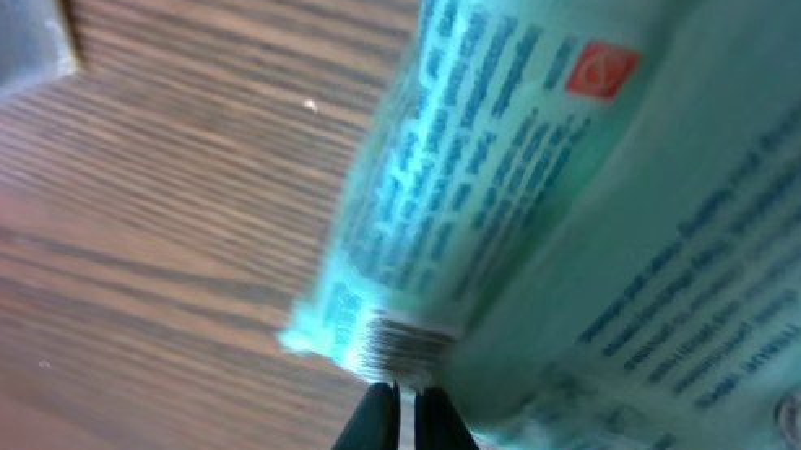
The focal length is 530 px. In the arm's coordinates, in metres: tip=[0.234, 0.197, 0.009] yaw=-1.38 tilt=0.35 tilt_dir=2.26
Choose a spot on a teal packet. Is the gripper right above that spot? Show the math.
Teal packet: at (761, 104)
Spot straight below the gripper: (436, 343)
Error right in the picture ≈ 0.041 m
Error up in the picture ≈ 0.057 m
Picture right, in the arm's axes = (cos(yaw), sin(yaw)) = (cos(-1.38), sin(-1.38)) = (0.190, -0.982)
Picture up, in the arm's axes = (-sin(yaw), cos(yaw)) = (0.982, 0.190)
Move = error right × picture right + error up × picture up = 0.041 × (0.190, -0.982) + 0.057 × (0.982, 0.190) = (0.064, -0.029) m
New position = tip + move = (0.234, 0.197) + (0.064, -0.029) = (0.298, 0.168) m
Length of the move = √(0.064² + (-0.029)²) = 0.070 m
Lined up (within 0.02 m)? 0.070 ≥ 0.02, so no
